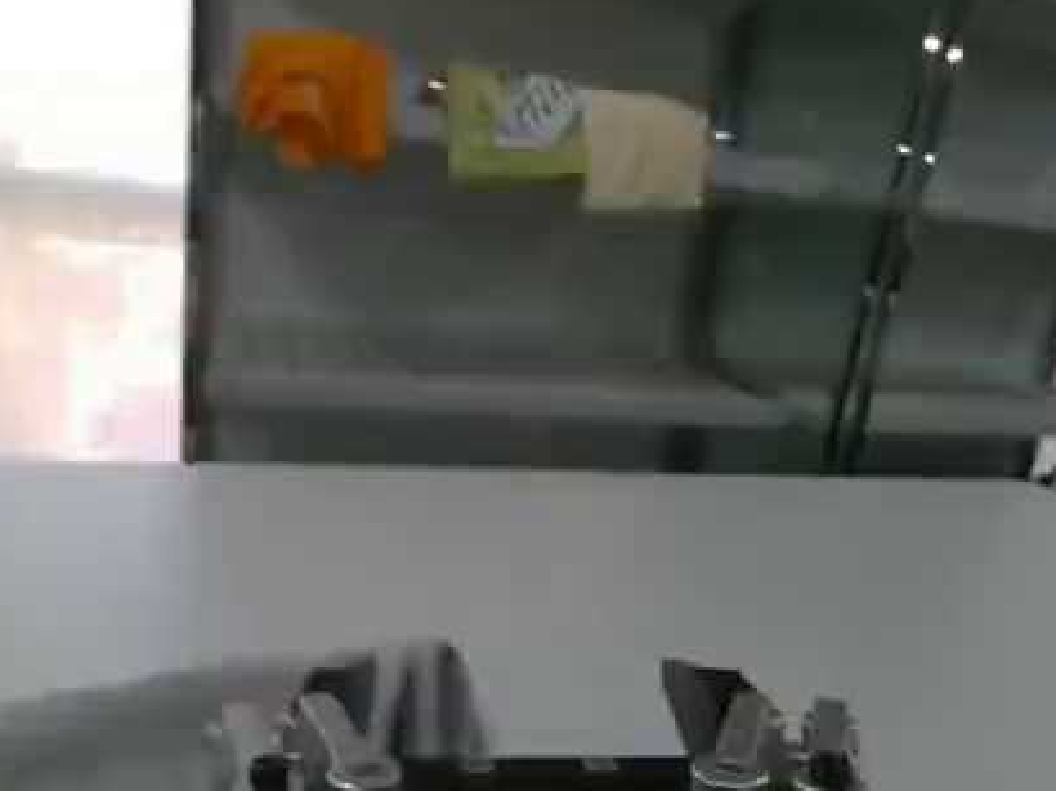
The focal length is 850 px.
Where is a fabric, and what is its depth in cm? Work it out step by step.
Pixel: (318, 81)
Edges: (240, 99), (390, 99)
Span in pixels = 390 − 240 = 150 px
True span ≈ 18.3 cm
Distance = focal length × true span ÷ span in pixels = 850 × 18.3 ÷ 150 = 103.7 cm
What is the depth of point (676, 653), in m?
0.43
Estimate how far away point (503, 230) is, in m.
1.54
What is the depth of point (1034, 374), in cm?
202.0
